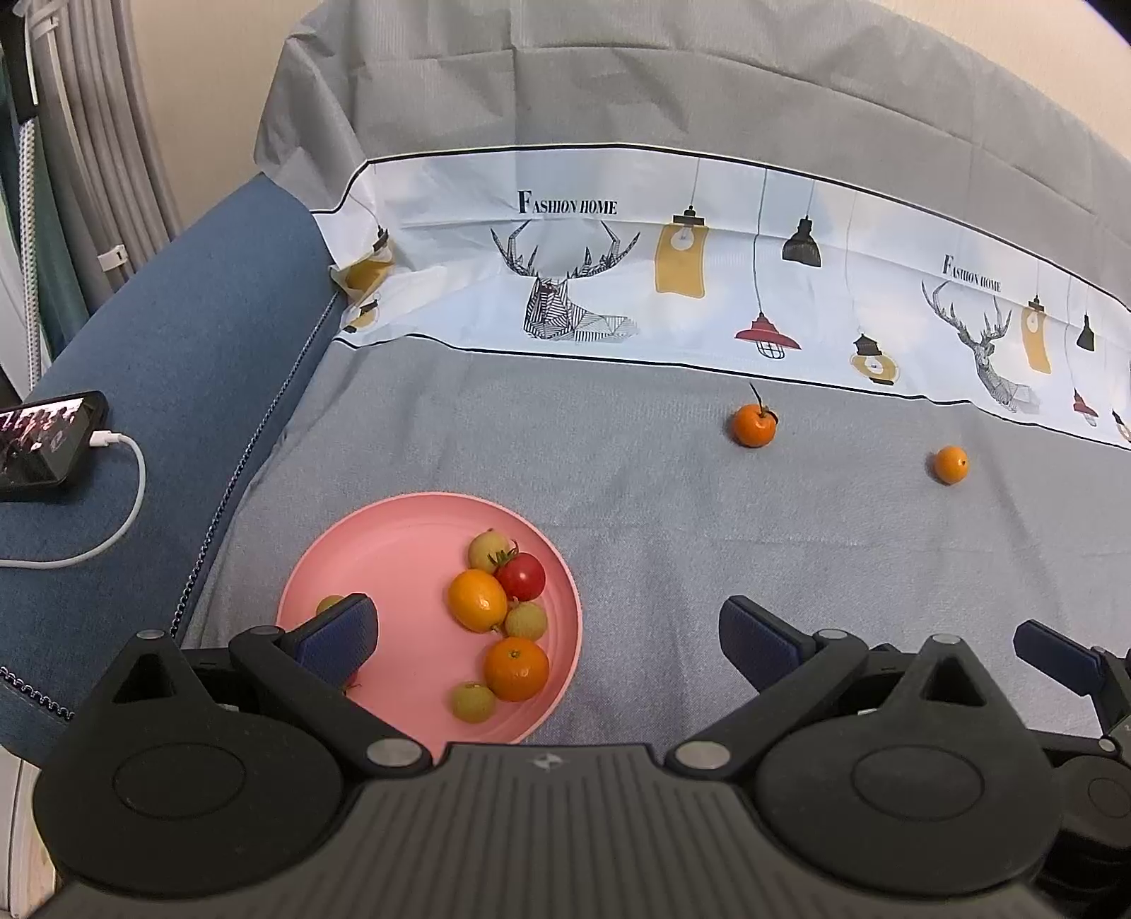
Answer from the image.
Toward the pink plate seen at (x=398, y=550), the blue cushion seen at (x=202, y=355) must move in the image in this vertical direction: down.
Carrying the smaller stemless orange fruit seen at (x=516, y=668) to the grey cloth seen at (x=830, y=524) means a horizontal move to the right in the frame.
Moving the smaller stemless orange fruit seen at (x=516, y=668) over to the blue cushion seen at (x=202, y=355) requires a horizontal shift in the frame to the left.
